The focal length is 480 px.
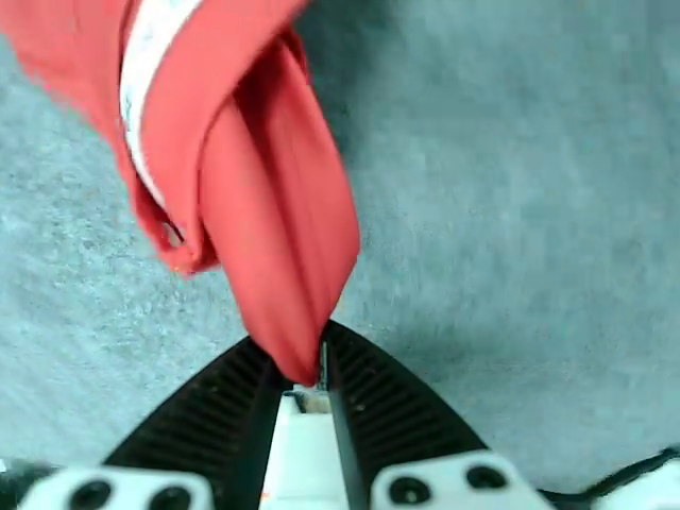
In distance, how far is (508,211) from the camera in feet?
0.686

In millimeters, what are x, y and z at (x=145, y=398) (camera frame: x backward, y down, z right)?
(-257, 79, -96)

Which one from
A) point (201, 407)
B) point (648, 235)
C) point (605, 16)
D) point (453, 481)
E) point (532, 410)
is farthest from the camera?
point (532, 410)

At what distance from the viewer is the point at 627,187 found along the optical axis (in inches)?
8.01

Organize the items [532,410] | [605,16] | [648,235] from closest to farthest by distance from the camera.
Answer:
[605,16], [648,235], [532,410]

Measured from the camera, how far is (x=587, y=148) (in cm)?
19.6

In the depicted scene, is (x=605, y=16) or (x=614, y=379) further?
(x=614, y=379)

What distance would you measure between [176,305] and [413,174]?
126 mm

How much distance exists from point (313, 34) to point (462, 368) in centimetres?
17.3

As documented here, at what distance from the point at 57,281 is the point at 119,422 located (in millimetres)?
89

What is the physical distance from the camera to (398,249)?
218 mm

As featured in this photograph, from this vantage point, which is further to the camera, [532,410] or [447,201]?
[532,410]

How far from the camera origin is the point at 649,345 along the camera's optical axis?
24.2cm

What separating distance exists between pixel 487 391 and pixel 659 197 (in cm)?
12.3

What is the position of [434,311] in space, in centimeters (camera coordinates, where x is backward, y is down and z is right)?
(-23.3, 3.0, 5.2)

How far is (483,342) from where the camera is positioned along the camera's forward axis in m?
0.241

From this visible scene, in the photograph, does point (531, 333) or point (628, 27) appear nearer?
point (628, 27)

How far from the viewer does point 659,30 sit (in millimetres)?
175

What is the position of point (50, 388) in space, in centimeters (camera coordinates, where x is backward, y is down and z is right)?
(-25.7, 7.3, -14.6)

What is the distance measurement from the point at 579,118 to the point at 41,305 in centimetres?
25.4

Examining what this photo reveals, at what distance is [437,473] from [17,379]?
256 millimetres

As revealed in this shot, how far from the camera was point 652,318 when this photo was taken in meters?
0.234

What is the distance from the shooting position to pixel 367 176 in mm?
203
